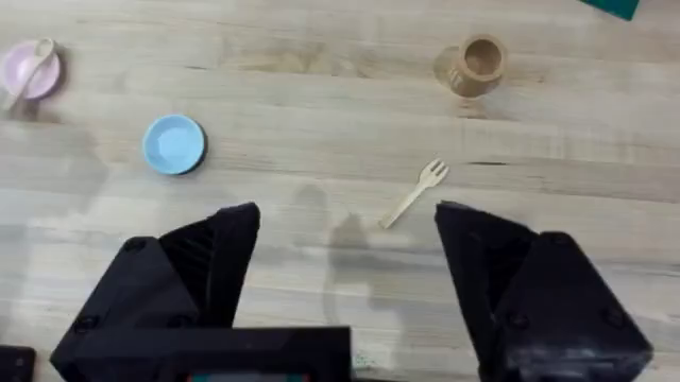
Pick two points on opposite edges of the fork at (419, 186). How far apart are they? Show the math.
True size ≈ 11.4 cm
Edge pixels: (381, 225), (444, 162)
Size in pixels = sqrt((444 - 381)^2 + (225 - 162)^2) = 89 px
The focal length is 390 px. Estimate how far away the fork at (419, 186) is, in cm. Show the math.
Distance = focal length * true size / size in pixels = 390 * 11.4 / 89 = 50.0 cm
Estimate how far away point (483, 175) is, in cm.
49.7
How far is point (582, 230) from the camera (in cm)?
48.7
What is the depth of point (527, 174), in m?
0.496
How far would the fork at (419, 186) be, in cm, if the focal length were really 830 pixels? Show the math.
Distance = focal length * true size / size in pixels = 830 * 11.4 / 89 = 106.3 cm
